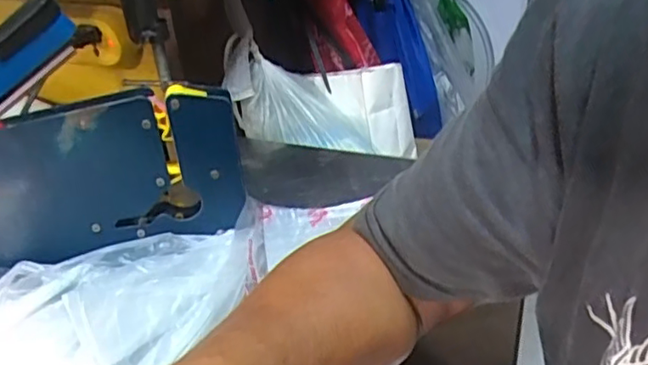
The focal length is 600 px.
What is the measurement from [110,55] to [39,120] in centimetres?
24.5

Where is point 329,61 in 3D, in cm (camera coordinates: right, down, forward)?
(0.7, -15.6, 77.6)

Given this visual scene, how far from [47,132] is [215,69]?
0.358 metres

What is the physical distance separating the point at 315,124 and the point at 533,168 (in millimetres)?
430

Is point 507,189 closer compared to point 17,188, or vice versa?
point 507,189

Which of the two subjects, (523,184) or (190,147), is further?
(190,147)

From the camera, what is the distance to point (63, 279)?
1.321 ft

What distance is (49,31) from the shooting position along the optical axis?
436 millimetres

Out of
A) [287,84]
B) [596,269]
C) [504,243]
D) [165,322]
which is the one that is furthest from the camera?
[287,84]

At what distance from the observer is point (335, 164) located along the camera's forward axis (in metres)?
0.590

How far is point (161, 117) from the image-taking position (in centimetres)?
40.6

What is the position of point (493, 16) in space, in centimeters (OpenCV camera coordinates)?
(33.5, -32.8, 118.8)

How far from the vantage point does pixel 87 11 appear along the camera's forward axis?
2.114ft

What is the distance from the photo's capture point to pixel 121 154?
1.339 ft

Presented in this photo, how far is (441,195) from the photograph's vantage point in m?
0.283

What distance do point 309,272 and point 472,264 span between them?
0.259 ft

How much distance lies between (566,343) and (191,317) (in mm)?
243

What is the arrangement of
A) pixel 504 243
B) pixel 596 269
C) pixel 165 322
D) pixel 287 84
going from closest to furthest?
pixel 596 269, pixel 504 243, pixel 165 322, pixel 287 84

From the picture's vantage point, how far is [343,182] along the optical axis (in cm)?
55.8

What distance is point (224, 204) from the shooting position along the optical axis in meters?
0.447

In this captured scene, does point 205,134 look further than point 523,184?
Yes

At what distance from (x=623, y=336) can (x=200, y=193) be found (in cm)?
30.5

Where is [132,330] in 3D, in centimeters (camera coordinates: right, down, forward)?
(-12.1, 9.4, 38.2)
